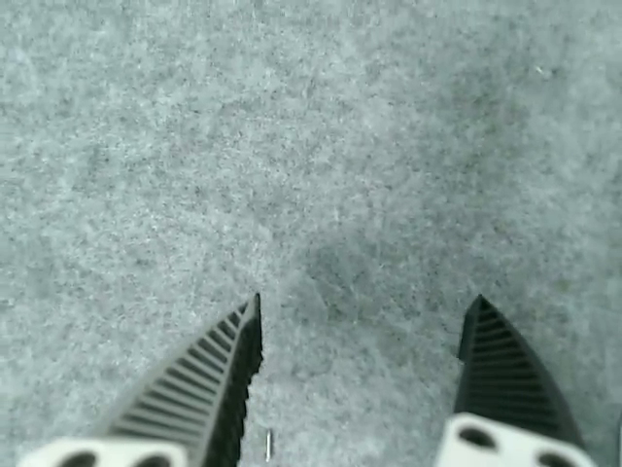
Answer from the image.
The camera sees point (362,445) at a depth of 16.0 centimeters.
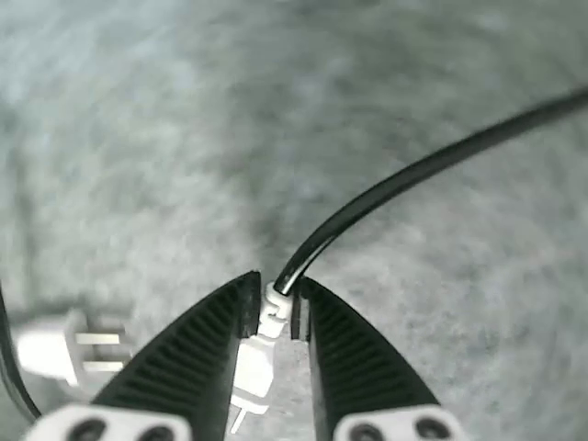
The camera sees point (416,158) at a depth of 11.4 centimeters.
